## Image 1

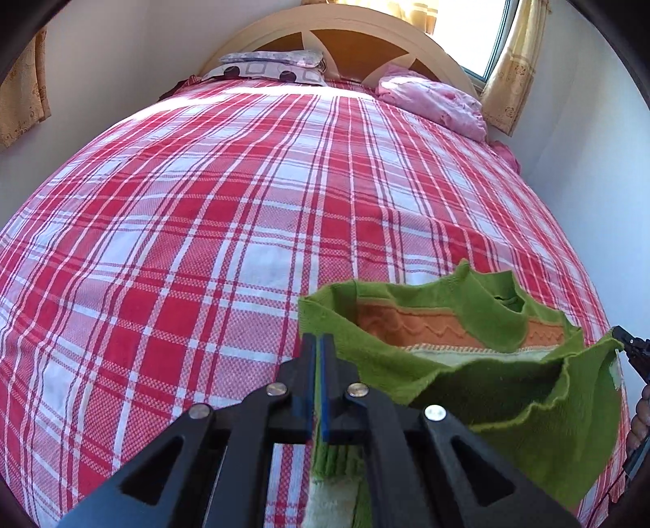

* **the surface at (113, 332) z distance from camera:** 15cm.
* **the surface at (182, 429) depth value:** 5cm.
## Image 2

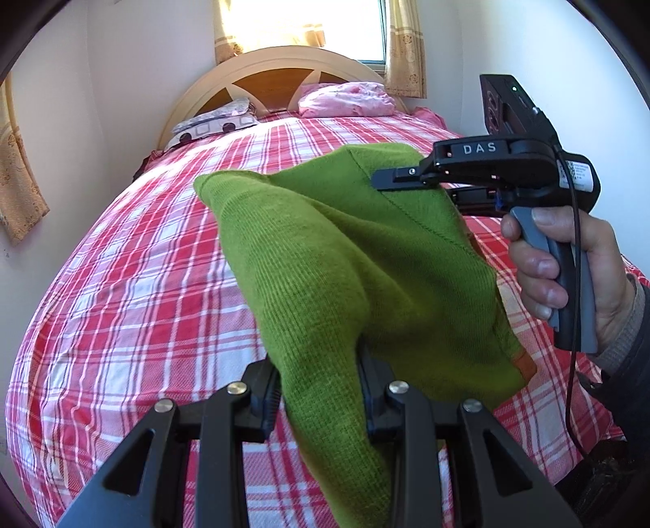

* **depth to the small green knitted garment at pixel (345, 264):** 11cm.
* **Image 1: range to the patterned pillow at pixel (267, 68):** 85cm.
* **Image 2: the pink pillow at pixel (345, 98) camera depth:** 116cm.
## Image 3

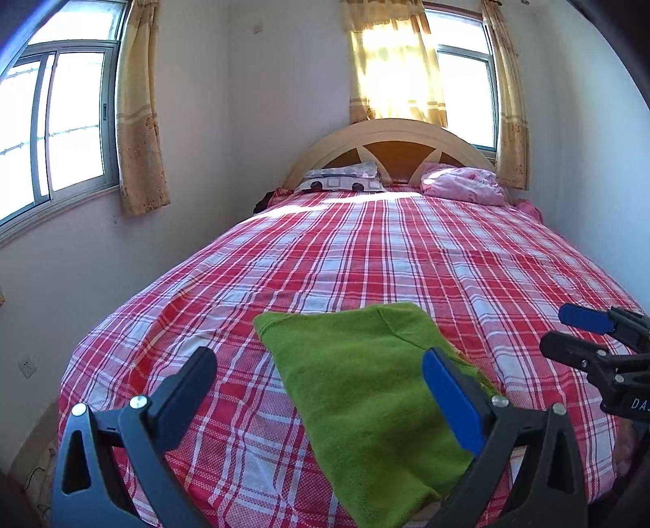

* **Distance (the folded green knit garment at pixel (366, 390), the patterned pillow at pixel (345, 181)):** 154cm.
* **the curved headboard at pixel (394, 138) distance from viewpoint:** 161cm.
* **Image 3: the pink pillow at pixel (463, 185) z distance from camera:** 129cm.
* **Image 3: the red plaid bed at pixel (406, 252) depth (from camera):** 62cm.
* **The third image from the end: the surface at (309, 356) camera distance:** 9cm.
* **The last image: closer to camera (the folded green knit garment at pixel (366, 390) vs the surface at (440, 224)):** The folded green knit garment at pixel (366, 390).
